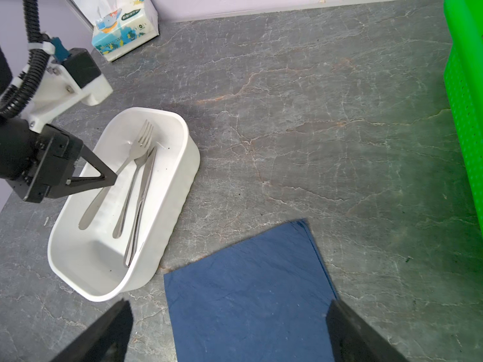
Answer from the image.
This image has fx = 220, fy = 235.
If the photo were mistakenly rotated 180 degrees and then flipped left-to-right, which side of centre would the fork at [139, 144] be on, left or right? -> left
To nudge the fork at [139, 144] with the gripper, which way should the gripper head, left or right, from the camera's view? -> left
